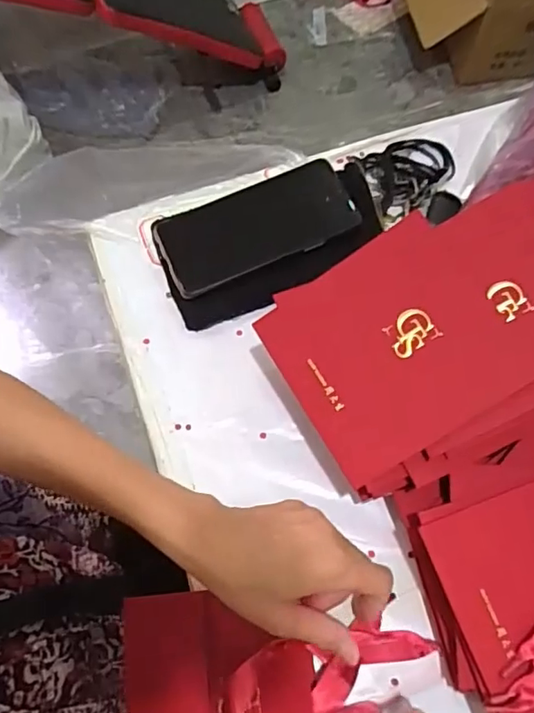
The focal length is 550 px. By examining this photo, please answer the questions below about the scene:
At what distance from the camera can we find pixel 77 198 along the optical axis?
639 mm

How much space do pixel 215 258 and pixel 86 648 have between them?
0.337 meters

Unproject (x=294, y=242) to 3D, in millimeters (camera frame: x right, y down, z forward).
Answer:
(22, -91, 482)

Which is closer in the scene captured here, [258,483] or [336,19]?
[258,483]

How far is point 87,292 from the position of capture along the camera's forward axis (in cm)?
144.0

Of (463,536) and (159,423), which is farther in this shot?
(159,423)

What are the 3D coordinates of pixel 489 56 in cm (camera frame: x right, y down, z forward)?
(59.4, -78.5, 160.3)

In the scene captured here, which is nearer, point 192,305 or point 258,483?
point 258,483

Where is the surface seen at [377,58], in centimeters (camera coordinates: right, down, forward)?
(31.5, -84.1, 172.0)

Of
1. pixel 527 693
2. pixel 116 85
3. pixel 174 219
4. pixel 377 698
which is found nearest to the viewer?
pixel 527 693

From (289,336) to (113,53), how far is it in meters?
1.549

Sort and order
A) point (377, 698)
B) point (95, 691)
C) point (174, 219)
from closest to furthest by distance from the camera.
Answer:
point (377, 698)
point (95, 691)
point (174, 219)

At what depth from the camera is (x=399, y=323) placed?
0.379m

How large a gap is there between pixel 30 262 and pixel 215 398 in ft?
4.077

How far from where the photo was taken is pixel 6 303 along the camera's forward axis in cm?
145.8

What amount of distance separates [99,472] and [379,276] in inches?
8.88

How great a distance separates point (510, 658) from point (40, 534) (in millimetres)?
374

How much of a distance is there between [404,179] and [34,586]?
46.9cm

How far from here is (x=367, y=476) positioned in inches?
14.25

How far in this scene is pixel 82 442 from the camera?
0.338 m

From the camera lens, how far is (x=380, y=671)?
36.0 cm

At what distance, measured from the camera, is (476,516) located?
0.349m

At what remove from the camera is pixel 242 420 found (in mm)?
440
